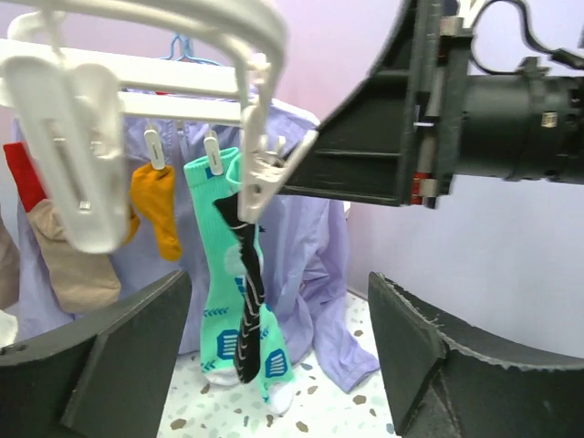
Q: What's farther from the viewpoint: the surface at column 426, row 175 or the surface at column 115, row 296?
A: The surface at column 115, row 296 is farther.
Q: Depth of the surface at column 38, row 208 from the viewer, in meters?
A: It's about 0.429 m away.
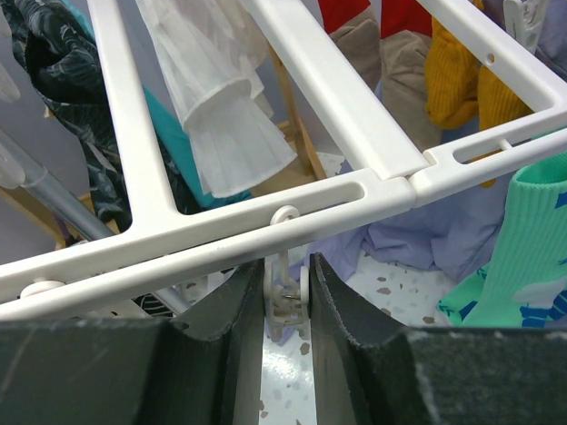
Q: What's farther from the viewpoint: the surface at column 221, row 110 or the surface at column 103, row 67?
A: The surface at column 221, row 110 is farther.
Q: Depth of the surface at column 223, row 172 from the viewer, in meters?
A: It's about 0.379 m away.
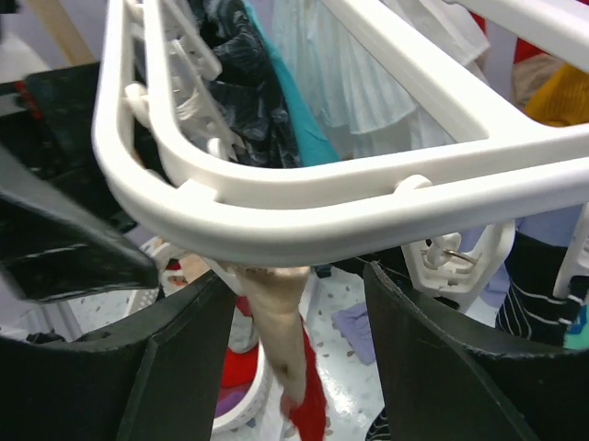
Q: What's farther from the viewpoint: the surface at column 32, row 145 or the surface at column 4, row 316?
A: The surface at column 4, row 316 is farther.
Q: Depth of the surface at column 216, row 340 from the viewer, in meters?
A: It's about 0.117 m away.
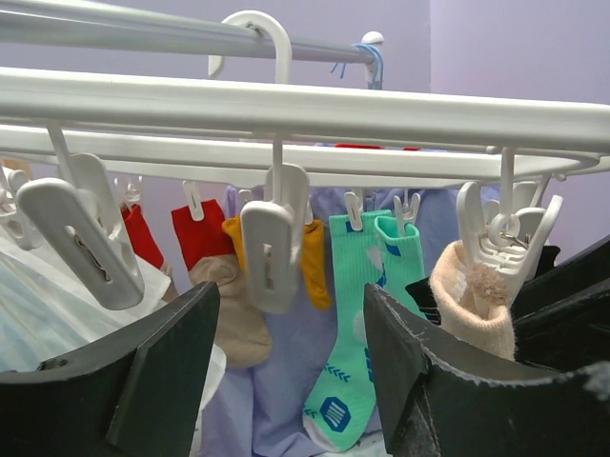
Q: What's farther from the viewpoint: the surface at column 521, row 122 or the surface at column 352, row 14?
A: The surface at column 352, row 14 is farther.
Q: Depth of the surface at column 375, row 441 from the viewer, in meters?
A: It's about 0.564 m away.
